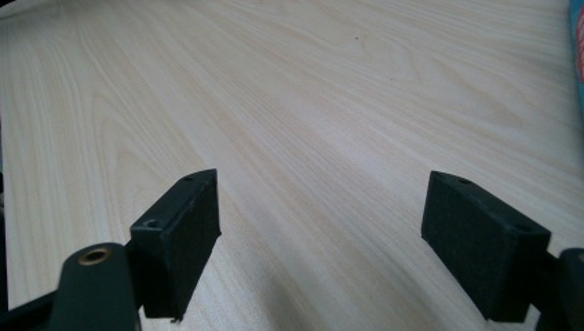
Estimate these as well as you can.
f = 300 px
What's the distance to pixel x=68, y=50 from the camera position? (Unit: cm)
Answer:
It's about 29.4 cm away.
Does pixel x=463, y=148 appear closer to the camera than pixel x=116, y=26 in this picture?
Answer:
yes
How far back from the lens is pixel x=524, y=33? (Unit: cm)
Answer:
Maybe 18.7 cm.
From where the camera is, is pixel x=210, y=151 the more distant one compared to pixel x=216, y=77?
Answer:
no
